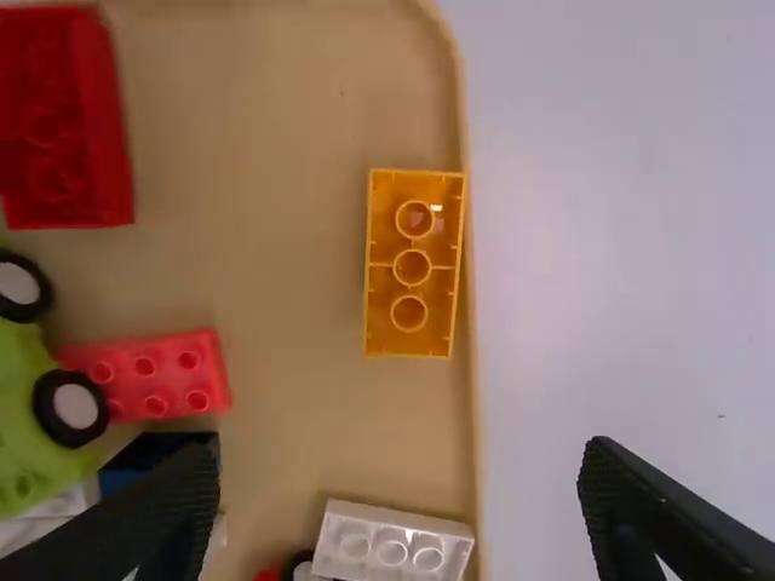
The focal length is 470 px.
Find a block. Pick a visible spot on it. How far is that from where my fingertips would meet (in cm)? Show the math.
Where the fingertips would meet: pixel (400, 466), depth ≈ 9.5 cm
Block: pixel (367, 544), depth ≈ 19.8 cm
Forward = object depth - fingertip depth = 19.8 - 9.5 = 10.3 cm
Right of the fingertips ≈ -1.3 cm
Down from the fingertips ≈ 7.1 cm
Total distance = sqrt(forward^2 + right^2 + down^2) = sqrt(10.3^2 + (-1.3)^2 + 7.1^2) = 12.6 cm
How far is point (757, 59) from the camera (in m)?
0.172
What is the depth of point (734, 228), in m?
0.186
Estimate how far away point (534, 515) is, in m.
0.214
